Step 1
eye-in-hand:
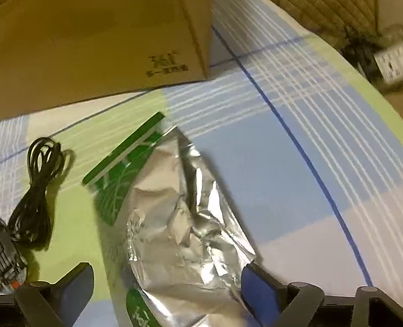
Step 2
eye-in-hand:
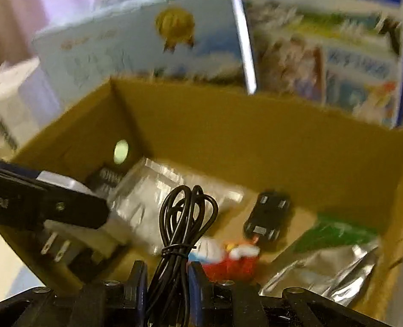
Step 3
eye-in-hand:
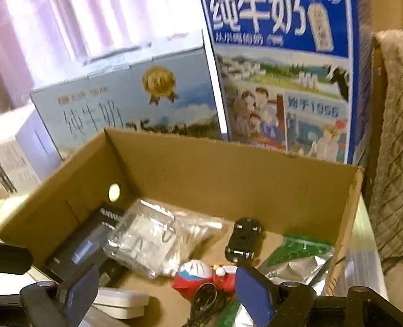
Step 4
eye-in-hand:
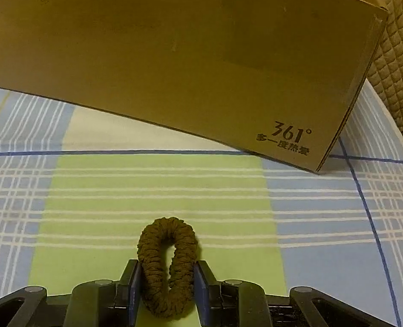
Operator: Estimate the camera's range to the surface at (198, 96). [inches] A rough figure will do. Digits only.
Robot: 8
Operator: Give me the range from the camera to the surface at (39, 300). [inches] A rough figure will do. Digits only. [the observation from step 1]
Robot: 3
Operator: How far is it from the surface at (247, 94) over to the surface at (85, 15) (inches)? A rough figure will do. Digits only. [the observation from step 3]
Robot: 45
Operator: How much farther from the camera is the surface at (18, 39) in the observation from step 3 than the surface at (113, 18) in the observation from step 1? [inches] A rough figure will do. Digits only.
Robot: 44
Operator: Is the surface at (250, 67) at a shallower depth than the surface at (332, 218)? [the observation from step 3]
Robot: No
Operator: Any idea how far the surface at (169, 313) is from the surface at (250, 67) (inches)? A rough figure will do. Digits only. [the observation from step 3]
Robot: 14
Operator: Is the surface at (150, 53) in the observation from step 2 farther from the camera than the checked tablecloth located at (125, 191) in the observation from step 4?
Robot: Yes
